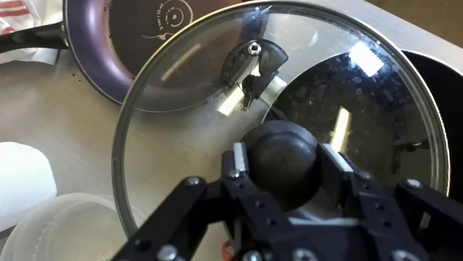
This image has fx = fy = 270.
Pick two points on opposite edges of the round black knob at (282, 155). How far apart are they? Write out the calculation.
Physical size ≈ 5.6 cm
Endpoints: (274, 120), (295, 208)
Size in the image = √((295 − 274)² + (208 − 120)²) = 90 px
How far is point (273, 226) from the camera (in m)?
0.086
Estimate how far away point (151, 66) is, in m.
0.218
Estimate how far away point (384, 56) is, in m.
0.213
